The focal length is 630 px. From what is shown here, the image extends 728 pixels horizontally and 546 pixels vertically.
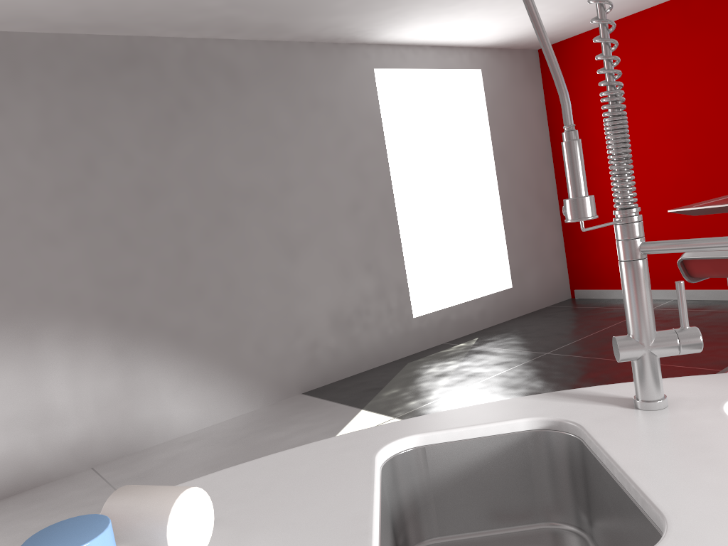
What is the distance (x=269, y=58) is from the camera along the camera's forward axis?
4607 millimetres

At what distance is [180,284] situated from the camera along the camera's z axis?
4.17 meters

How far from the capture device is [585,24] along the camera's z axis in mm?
5717

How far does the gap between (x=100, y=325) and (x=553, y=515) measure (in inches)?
135

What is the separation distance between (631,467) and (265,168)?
4042 millimetres

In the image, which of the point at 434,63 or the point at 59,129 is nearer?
the point at 59,129

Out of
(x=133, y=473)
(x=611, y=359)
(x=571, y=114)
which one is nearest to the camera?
(x=571, y=114)

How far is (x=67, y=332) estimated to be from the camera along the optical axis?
375 cm

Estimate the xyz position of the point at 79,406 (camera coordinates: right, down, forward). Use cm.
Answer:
(-171, 80, 379)

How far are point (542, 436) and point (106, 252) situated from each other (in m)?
3.46

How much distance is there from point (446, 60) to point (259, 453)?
384 cm

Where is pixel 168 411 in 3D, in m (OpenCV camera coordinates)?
(-1.28, 0.90, 4.10)

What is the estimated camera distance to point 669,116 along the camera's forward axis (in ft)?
18.2

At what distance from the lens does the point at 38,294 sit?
367cm

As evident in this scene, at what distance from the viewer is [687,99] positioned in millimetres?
5386

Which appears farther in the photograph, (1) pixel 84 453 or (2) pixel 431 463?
(1) pixel 84 453

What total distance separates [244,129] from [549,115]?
11.4ft

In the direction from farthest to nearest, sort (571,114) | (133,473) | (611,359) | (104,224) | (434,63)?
(434,63) > (611,359) > (104,224) > (133,473) > (571,114)

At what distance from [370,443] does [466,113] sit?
5570 millimetres

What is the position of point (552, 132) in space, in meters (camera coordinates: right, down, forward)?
(1.95, -1.45, 6.50)

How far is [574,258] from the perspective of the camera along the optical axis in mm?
6581

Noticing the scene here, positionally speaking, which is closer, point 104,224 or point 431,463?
point 431,463

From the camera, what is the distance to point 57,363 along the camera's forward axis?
12.2 ft
